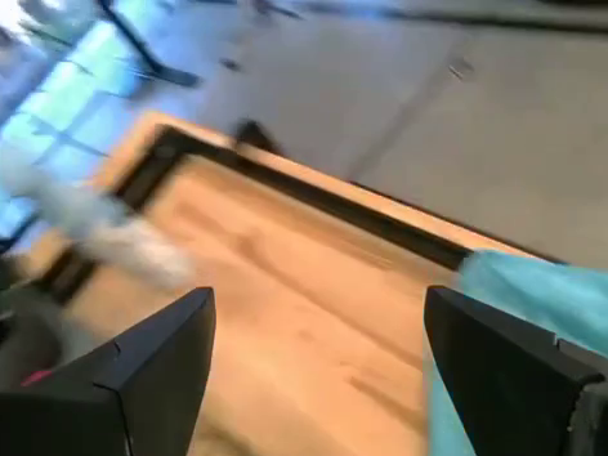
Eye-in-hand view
Estimate how far the teal towel @ (588,309) sits to the left or right of the gripper tips. Use centimetres.
right 21 centimeters
From this vantage point, how far off is the teal towel @ (588,309)? Use centimetres.
30 centimeters
in gripper-cam coordinates, is the teal towel @ (588,309) an up move or a down move?
down
